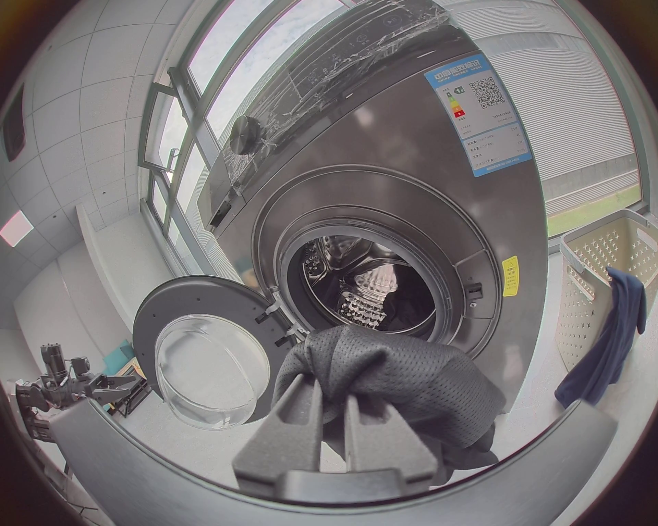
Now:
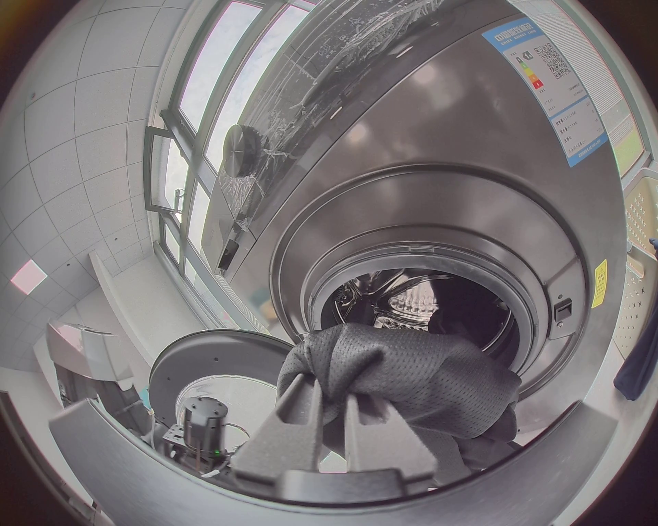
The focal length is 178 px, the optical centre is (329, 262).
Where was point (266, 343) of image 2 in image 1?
[242, 291]
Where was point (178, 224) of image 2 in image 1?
[168, 184]
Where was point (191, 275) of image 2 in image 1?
[173, 235]
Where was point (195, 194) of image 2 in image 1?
[190, 155]
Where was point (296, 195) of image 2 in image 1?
[280, 174]
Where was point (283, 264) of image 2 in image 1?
[264, 225]
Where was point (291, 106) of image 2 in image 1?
[284, 113]
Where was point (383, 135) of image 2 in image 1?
[339, 144]
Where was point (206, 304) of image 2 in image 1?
[186, 267]
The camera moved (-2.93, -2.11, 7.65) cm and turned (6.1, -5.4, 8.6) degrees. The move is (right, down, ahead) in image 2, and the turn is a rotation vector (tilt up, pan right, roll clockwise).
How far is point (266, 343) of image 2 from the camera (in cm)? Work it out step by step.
Match in image 1: (242, 291)
Lens distortion: too large to triangulate
Estimated depth ~ 29.8 cm
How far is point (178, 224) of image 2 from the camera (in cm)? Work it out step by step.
Match in image 1: (168, 184)
Lens distortion: too large to triangulate
Estimated depth ~ 219.9 cm
